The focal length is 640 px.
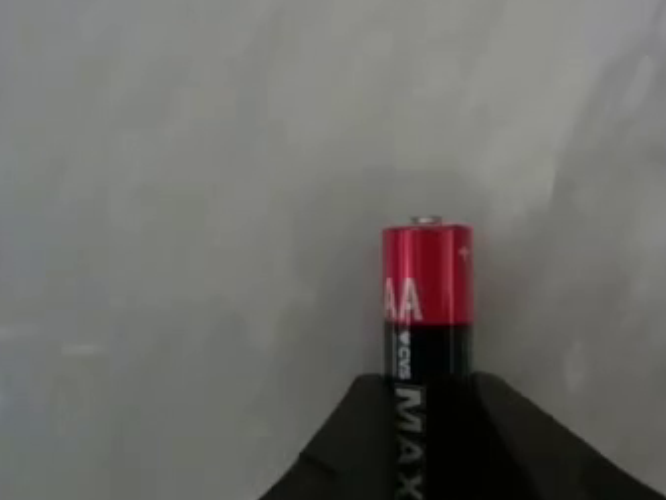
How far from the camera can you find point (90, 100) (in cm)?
11.8

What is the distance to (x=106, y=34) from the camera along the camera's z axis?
11.8 cm

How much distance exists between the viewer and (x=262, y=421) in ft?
0.38

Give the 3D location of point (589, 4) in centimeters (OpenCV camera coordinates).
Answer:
(4.5, -4.3, 11.2)

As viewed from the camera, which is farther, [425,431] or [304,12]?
[304,12]

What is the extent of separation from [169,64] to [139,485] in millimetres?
76

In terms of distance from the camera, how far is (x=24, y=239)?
118mm

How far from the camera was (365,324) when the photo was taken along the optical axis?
4.48 inches

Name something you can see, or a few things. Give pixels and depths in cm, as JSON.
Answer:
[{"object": "red-and-black AA battery", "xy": [425, 306], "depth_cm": 9.5}]

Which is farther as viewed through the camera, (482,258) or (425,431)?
(482,258)

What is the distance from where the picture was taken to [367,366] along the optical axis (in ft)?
0.37

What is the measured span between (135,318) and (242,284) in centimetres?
2.0

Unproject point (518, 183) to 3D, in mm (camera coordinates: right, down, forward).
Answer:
(33, -12, 112)

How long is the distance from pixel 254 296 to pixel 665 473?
0.264ft

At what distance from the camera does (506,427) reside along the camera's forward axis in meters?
0.08

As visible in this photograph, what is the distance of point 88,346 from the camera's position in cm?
11.7

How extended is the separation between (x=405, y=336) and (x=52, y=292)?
6.5cm
